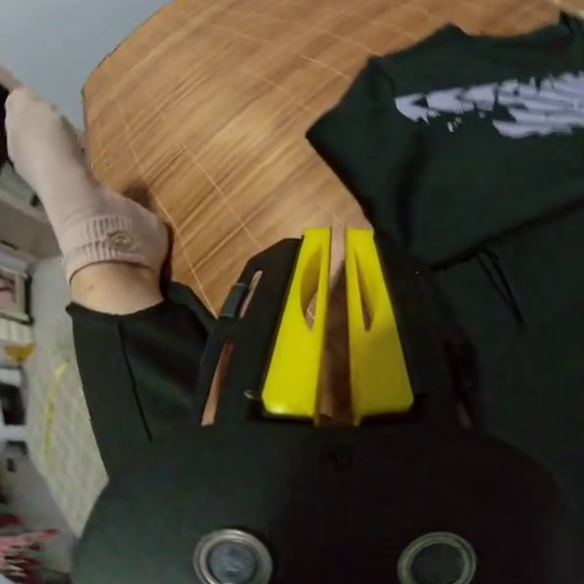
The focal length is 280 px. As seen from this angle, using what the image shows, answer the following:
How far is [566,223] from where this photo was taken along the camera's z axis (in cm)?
16.4

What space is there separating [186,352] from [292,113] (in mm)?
283

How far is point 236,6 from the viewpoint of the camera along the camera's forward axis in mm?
438

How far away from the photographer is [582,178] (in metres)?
0.16

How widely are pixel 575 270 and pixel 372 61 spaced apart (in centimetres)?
31.1

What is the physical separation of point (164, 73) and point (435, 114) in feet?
1.86

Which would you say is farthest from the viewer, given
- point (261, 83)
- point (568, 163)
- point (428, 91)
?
point (261, 83)

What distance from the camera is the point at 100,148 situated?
1.547 feet

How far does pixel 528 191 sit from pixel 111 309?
14.71 inches

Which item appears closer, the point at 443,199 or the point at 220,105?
the point at 443,199

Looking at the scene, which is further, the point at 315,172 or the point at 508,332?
the point at 315,172

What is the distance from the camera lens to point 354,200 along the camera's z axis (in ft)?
0.81

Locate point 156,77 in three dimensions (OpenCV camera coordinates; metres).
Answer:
(-0.321, -0.441, 0.465)

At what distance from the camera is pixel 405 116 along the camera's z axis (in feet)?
0.75

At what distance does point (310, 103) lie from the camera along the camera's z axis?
287mm

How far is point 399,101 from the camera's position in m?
0.23

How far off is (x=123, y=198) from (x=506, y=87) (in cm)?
44.9

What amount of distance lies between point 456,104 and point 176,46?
0.66 meters

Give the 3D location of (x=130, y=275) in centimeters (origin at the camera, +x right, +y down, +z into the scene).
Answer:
(-15.0, -1.0, 24.2)

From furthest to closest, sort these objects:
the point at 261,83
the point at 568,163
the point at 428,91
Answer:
the point at 261,83, the point at 428,91, the point at 568,163

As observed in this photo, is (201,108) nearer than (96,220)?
No

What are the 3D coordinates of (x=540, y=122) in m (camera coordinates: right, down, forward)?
(0.251, -0.163, 0.175)

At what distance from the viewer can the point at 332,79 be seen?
11.06 inches
